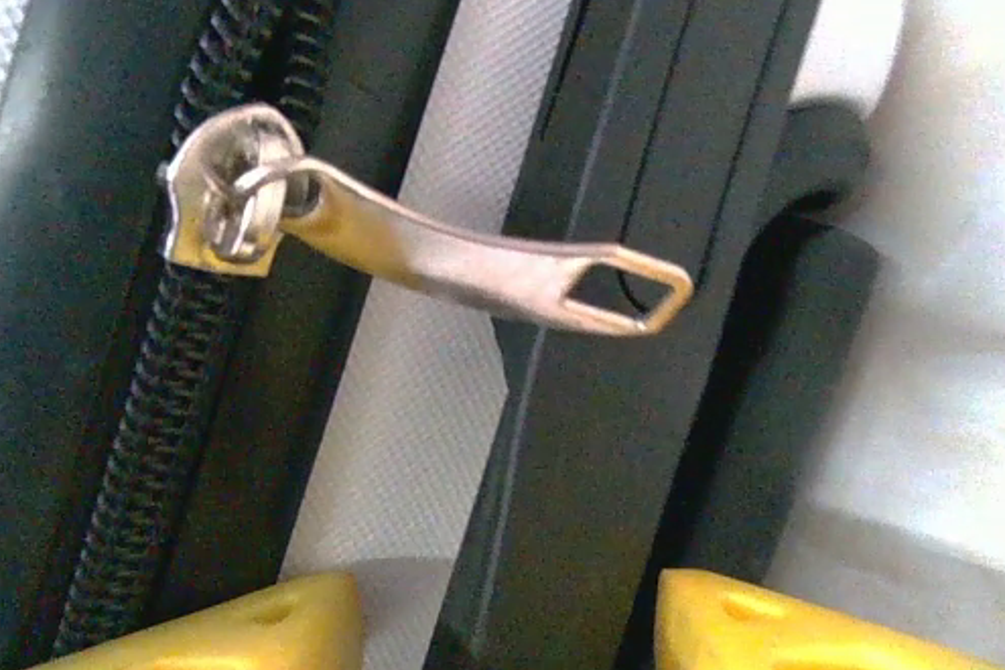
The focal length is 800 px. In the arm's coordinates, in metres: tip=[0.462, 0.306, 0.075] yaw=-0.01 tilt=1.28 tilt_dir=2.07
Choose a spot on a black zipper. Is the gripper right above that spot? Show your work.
Black zipper: at (189, 400)
Going straight down, the gripper lands at: (509, 608)
Offset right in the picture ~ 0.013 m, after correcting for the viewing angle (in raw pixels, the point is left of the landing spot)
Offset up in the picture ~ 0.012 m
Picture right, in the arm's axes = (cos(yaw), sin(yaw)) = (cos(-0.01), sin(-0.01)) = (1.000, -0.010)
Picture up, in the arm's axes = (-sin(yaw), cos(yaw)) = (0.010, 1.000)
Move = offset right * picture right + offset up * picture up = 0.013 * (1.000, -0.010) + 0.012 * (0.010, 1.000) = (0.013, 0.012) m
Goal = tip + move = (0.462, 0.306) + (0.013, 0.012) = (0.475, 0.318) m
Length of the move = sqrt(0.013**2 + 0.012**2) = 0.018 m
Lined up (within 0.02 m)? 0.018 < 0.02, so yes
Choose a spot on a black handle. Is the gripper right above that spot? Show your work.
Black handle: at (656, 220)
Going straight down, the gripper lands at: (509, 608)
Offset right in the picture ~ 0.034 m
Offset up in the picture ~ 0.034 m
Picture right, in the arm's axes = (cos(yaw), sin(yaw)) = (cos(-0.01), sin(-0.01)) = (1.000, -0.010)
Picture up, in the arm's axes = (-sin(yaw), cos(yaw)) = (0.010, 1.000)
Move = offset right * picture right + offset up * picture up = 0.034 * (1.000, -0.010) + 0.034 * (0.010, 1.000) = (0.034, 0.034) m
Goal = tip + move = (0.462, 0.306) + (0.034, 0.034) = (0.496, 0.340) m
Length of the move = sqrt(0.034**2 + 0.034**2) = 0.048 m
Lined up (within 0.02 m)? 0.048 >= 0.02, so no
